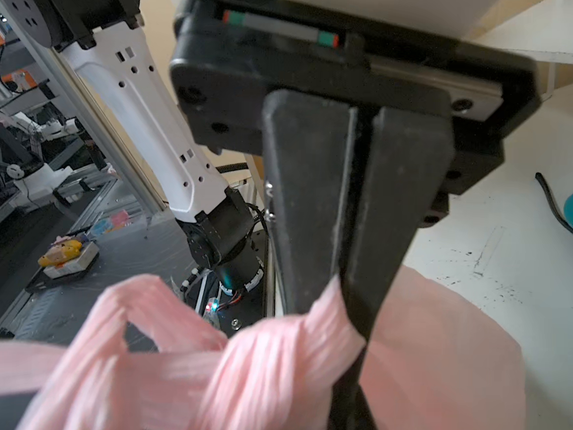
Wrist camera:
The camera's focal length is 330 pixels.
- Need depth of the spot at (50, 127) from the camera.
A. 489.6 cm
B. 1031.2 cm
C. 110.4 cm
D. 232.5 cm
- C. 110.4 cm
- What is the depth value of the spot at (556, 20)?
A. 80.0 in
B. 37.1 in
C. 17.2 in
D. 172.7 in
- C. 17.2 in
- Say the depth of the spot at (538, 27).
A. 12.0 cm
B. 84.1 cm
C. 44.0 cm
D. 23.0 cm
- C. 44.0 cm
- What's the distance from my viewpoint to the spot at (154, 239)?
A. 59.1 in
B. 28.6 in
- B. 28.6 in
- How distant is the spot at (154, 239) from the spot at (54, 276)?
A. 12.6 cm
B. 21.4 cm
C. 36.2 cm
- B. 21.4 cm
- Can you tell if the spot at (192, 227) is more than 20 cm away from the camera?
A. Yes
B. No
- A. Yes
